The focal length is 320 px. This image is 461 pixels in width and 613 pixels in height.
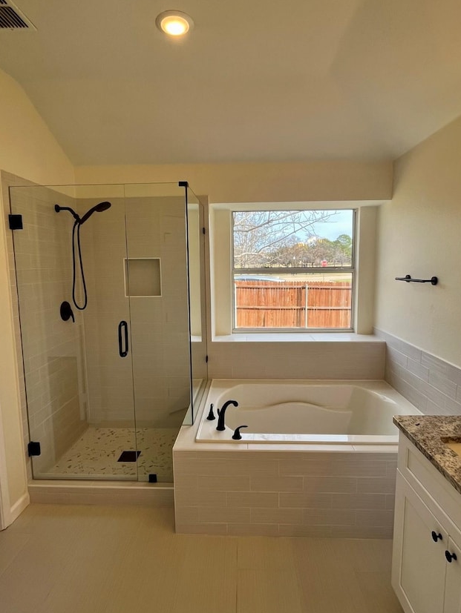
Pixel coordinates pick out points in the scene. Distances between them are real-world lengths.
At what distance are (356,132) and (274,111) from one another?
2.07 feet

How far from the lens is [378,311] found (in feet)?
9.58

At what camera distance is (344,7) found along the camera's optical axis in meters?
1.47

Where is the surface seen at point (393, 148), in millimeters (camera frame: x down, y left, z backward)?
(-1180, -1218, -2374)

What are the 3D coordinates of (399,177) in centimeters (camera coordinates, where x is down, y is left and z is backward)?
(-100, -131, -247)

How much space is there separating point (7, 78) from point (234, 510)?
2.88 m

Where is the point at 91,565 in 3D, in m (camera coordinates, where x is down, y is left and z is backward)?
(1.33, 0.72, -1.67)

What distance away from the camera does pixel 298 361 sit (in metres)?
2.84

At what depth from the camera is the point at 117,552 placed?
5.71 feet

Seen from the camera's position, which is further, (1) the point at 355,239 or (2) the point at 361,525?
(1) the point at 355,239

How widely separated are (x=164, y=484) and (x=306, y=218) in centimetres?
251

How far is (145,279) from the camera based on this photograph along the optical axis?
2799mm

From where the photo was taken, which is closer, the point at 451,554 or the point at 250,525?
the point at 451,554

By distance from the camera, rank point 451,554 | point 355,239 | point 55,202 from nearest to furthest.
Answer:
point 451,554 < point 55,202 < point 355,239

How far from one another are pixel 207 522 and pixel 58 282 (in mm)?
2034

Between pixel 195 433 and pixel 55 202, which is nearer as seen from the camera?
pixel 195 433

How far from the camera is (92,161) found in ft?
8.52

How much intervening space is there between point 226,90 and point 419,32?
1.05m

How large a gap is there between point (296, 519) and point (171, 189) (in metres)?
2.40

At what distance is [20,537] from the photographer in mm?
1852

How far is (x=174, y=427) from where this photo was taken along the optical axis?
2772mm

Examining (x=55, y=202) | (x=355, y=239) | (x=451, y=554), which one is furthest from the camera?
(x=355, y=239)

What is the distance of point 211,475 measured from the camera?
183 cm
